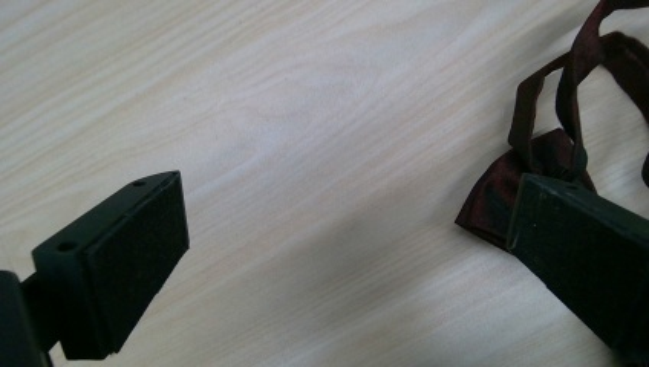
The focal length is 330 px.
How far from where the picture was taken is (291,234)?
0.496 ft

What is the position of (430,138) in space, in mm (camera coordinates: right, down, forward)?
(47, -20, 148)

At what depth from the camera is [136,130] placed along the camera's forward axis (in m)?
0.167

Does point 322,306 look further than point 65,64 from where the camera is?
No

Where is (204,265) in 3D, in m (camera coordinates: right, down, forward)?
(-0.056, 0.038, 0.155)

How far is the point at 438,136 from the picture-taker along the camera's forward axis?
14.8cm

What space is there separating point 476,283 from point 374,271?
43mm

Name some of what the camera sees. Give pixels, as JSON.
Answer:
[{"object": "bow tie", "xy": [496, 187]}]

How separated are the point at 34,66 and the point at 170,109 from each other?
86mm

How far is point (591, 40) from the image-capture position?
11.8cm

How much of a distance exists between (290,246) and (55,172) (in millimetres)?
129

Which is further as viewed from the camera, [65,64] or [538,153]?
[65,64]

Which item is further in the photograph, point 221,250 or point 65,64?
point 65,64

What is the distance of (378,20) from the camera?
0.158 meters

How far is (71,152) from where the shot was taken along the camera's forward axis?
0.559 ft

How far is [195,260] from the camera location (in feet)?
0.510

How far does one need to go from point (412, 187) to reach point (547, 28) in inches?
3.68

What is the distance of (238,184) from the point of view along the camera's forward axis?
157 millimetres
